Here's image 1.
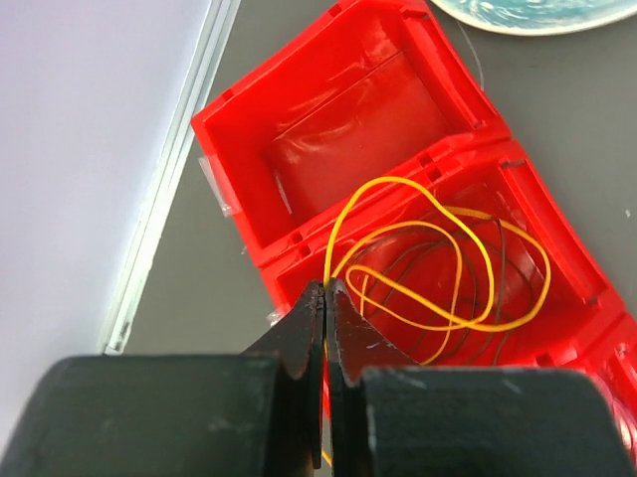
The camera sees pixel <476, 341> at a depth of 27.1 cm.
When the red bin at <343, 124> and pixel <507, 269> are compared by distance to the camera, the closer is pixel <507, 269>.
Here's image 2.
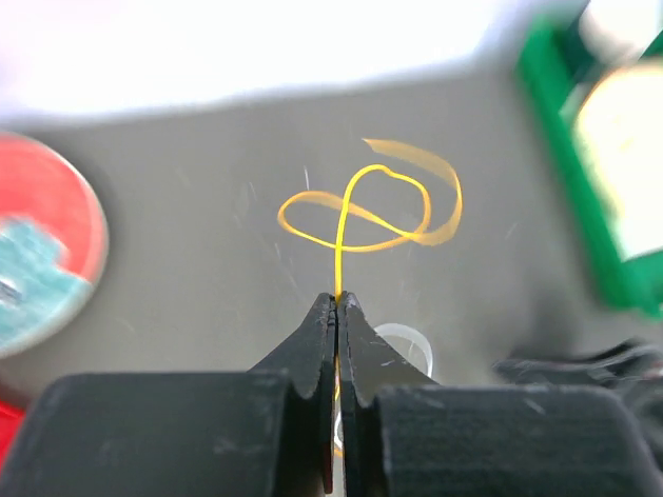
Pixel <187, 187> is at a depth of 47.3 cm.
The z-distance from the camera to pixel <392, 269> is 47.9 cm.
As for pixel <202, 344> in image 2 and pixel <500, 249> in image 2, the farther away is pixel <500, 249> in image 2.
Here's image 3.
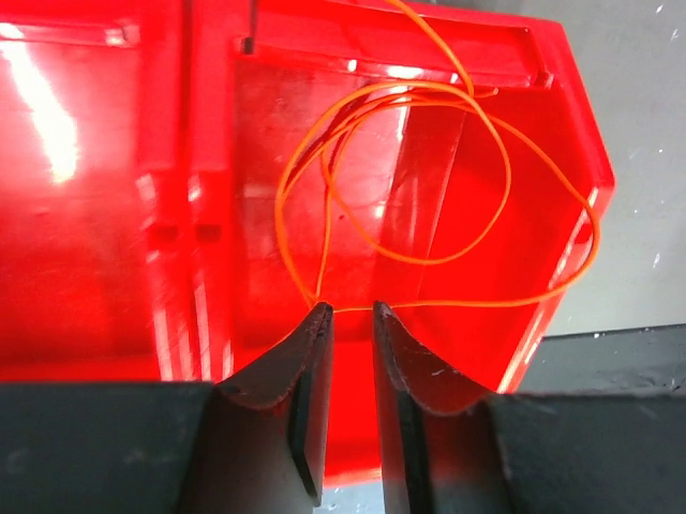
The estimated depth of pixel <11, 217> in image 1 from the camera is 32.2 cm.
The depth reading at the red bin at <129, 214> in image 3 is 17.0 cm.
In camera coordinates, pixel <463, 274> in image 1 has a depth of 28.1 cm.
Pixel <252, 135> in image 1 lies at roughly 31.2 cm from the camera.
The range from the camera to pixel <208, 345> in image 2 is 43.4 cm.
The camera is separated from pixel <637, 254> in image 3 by 26.4 cm.
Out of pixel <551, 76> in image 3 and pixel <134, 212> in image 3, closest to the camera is pixel <551, 76> in image 3.
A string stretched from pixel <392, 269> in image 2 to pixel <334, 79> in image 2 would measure 25.7 cm.
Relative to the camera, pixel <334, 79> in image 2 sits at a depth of 53.1 cm.
